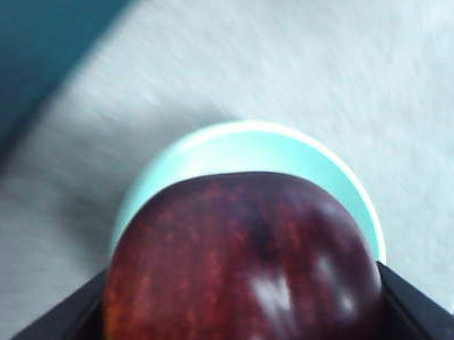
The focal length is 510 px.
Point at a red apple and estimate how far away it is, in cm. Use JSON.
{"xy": [243, 301], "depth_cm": 8.8}
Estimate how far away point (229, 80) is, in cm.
30.2
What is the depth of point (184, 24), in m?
0.305
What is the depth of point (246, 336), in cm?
8.6
